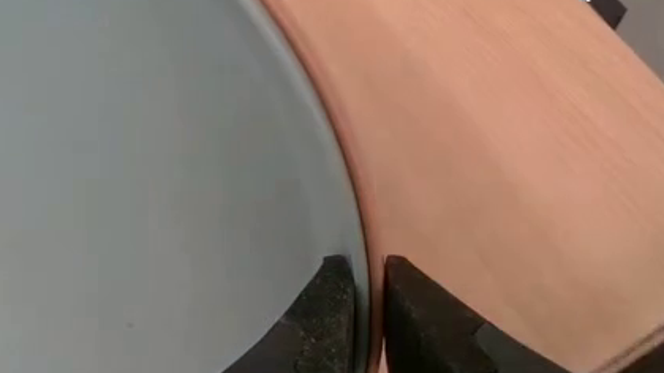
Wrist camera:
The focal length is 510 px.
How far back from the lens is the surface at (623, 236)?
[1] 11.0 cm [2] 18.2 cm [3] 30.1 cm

[2]

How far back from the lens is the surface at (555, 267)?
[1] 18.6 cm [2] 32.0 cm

[1]

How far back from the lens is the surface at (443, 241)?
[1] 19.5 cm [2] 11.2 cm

[1]

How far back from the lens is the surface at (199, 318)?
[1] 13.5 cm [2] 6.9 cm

[1]

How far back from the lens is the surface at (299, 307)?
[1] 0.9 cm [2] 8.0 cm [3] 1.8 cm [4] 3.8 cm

[2]

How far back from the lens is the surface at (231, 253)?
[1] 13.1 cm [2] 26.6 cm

[1]

